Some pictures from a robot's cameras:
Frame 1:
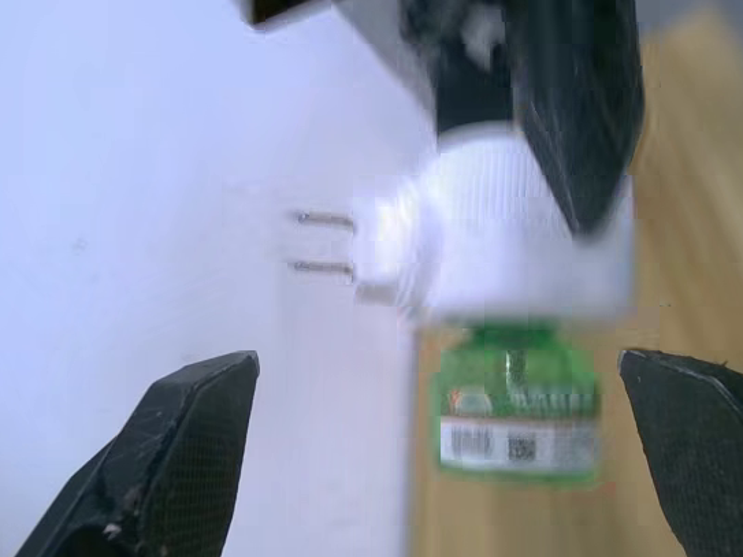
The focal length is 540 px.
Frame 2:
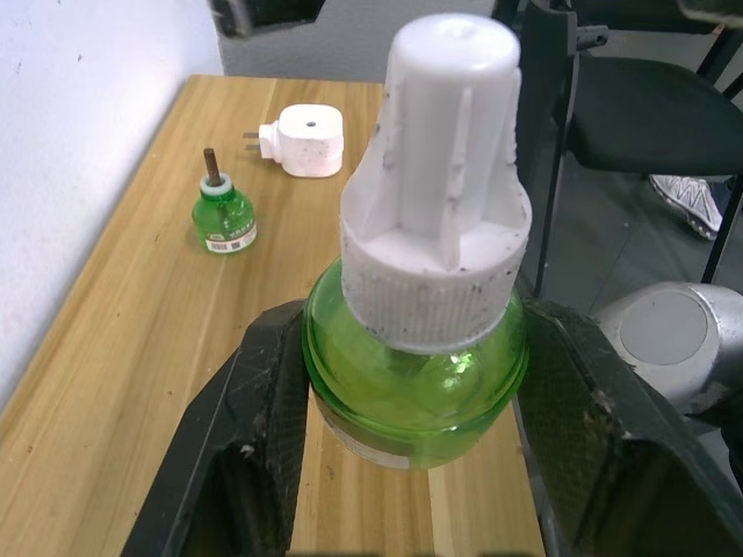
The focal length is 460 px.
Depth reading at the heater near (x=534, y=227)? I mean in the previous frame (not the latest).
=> about 105 mm
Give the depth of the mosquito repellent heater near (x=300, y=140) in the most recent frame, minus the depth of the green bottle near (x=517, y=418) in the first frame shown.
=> 277 mm
